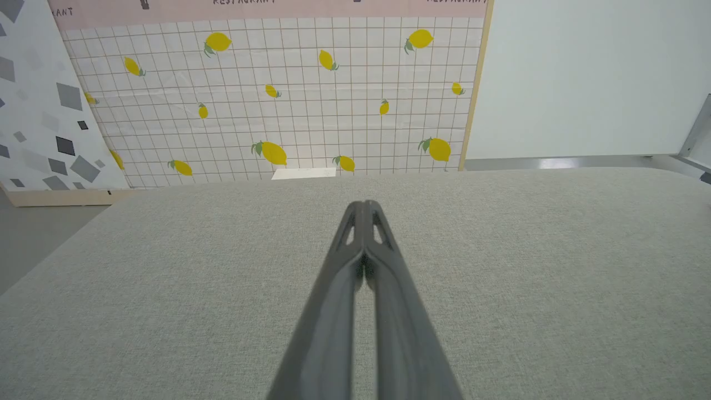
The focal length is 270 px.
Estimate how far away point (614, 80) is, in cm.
104.4
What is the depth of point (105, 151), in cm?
97.6
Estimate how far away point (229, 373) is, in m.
0.209
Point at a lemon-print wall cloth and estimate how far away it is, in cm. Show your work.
Position in the image: (341, 89)
Edges: (92, 108), (471, 88)
Apparent size = sqrt((471 - 92)^2 + (108 - 88)^2) = 380 px
Physical size ≈ 127.6 cm
Depth = focal length * physical size / apparent size = 270 * 127.6 / 380 = 90.7 cm
